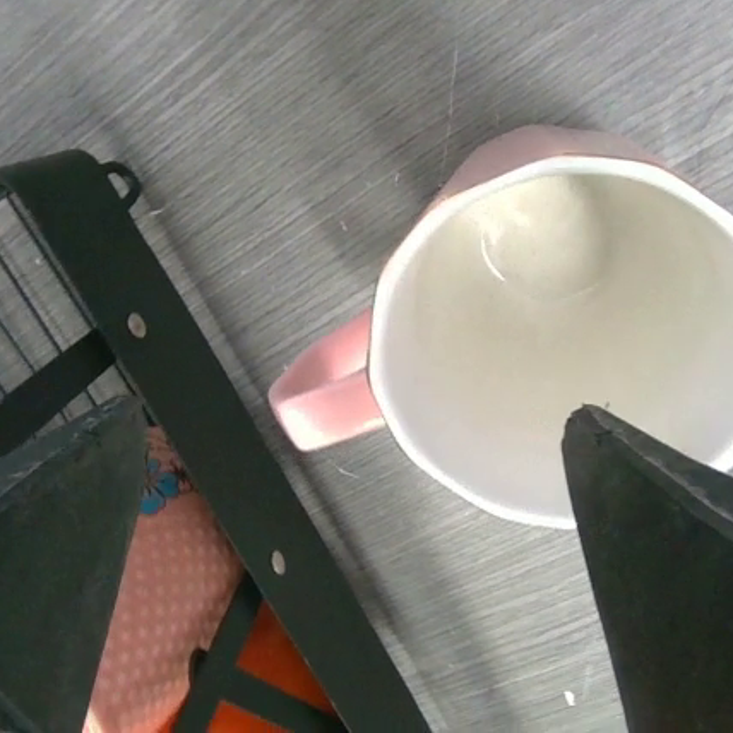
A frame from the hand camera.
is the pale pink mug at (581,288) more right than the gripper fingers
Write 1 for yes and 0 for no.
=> 1
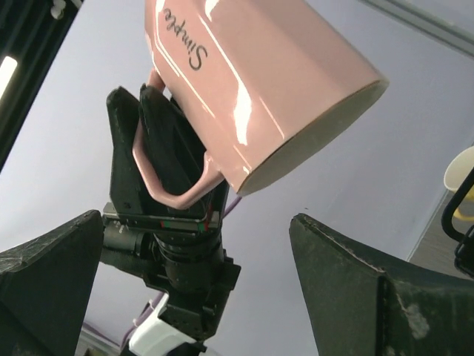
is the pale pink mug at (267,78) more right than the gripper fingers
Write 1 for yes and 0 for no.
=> 1
